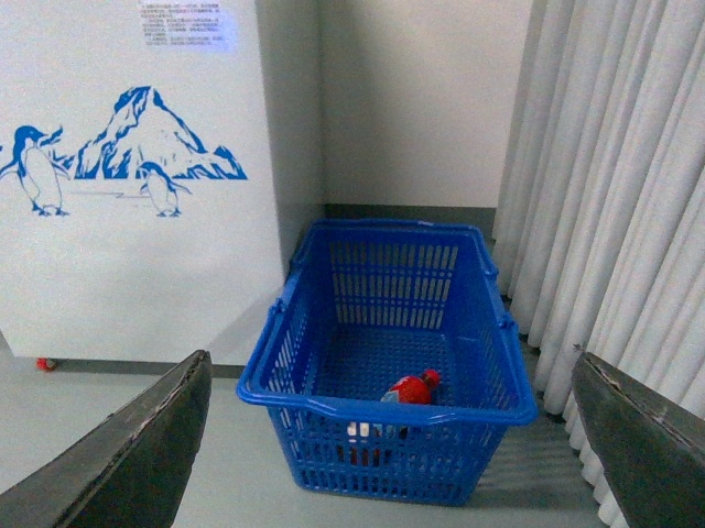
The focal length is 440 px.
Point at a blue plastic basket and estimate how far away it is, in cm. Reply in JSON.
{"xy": [392, 276], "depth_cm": 91.5}
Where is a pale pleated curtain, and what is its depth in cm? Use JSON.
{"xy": [617, 198], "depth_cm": 55.6}
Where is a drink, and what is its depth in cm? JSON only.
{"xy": [410, 388], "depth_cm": 75.4}
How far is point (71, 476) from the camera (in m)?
0.064
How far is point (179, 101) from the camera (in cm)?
55.0
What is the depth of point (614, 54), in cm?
57.1
